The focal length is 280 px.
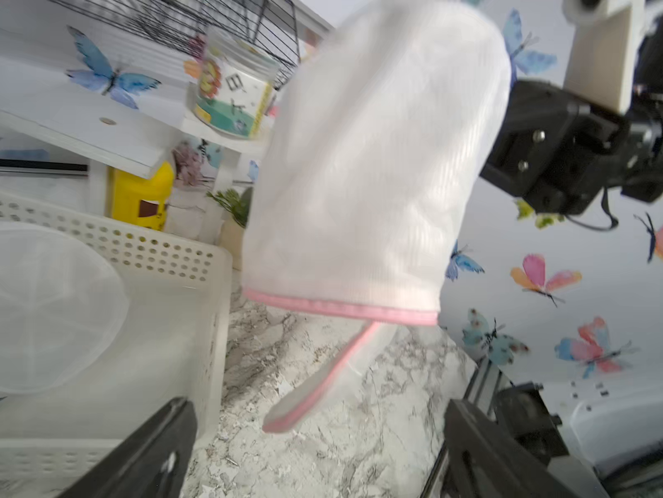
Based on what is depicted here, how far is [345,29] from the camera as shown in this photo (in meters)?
0.149

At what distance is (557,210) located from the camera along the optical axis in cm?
19.7

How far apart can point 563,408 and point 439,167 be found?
410 mm

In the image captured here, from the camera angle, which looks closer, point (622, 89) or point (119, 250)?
point (622, 89)

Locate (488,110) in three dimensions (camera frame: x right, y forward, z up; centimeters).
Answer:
(7.2, 13.3, 5.9)

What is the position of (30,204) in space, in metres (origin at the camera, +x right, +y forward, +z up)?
(-0.349, 0.306, 0.048)

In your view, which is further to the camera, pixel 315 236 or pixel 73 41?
pixel 73 41

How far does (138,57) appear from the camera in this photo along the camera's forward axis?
48.0 cm

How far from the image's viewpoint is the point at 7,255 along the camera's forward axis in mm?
258

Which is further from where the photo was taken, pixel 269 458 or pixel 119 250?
pixel 119 250

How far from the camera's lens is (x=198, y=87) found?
1.030 feet

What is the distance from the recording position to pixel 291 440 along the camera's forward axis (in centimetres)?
34.2

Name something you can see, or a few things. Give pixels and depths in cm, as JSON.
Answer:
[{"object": "bag", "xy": [369, 172], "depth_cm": 13.4}]

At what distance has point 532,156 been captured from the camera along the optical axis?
19.0 centimetres

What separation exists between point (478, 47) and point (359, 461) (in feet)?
1.385

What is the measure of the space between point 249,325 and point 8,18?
518 mm

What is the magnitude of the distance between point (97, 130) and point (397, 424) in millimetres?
557

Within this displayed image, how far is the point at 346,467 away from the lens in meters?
0.353
